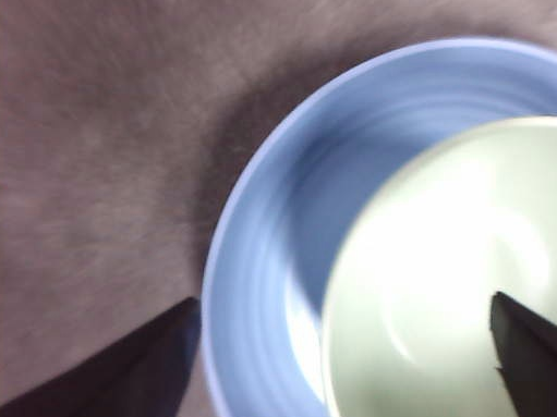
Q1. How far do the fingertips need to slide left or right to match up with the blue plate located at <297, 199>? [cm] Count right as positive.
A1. -2.0

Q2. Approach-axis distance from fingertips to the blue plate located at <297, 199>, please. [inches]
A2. 2.7

